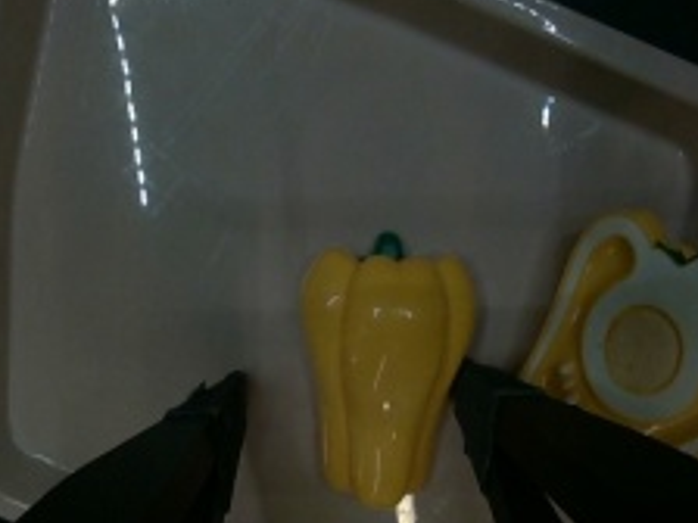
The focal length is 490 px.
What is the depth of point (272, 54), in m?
0.145
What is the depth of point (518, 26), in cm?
13.3
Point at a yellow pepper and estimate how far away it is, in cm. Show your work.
Position in the image: (387, 362)
Endpoints: (316, 379), (453, 379)
Size in the image = 453 - 316 = 137 px
True size ≈ 4.1 cm
Depth = focal length · true size / size in the image = 490 · 4.1 / 137 = 14.7 cm
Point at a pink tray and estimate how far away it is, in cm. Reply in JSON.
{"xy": [207, 213], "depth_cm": 15.6}
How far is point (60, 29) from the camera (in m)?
0.149
